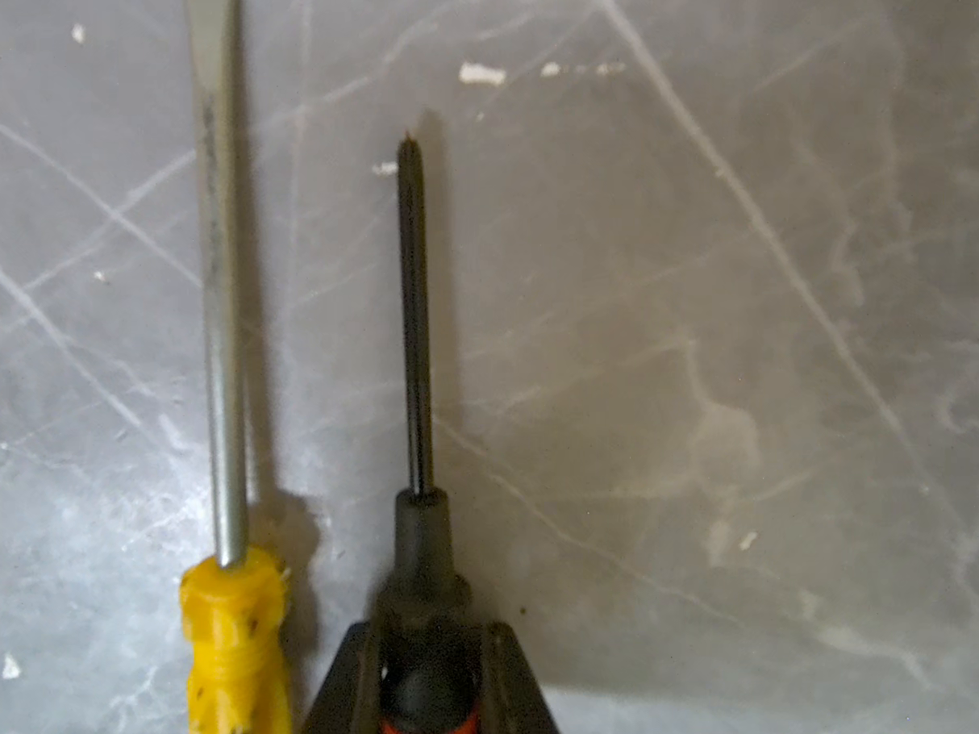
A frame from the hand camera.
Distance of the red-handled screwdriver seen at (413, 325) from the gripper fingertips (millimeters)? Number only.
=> 55
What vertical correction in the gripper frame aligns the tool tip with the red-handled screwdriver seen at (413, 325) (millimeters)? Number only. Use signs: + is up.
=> 53
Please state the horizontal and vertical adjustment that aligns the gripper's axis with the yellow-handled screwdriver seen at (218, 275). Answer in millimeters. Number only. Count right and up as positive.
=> (-31, 59)
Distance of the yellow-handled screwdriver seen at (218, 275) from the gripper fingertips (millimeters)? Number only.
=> 68
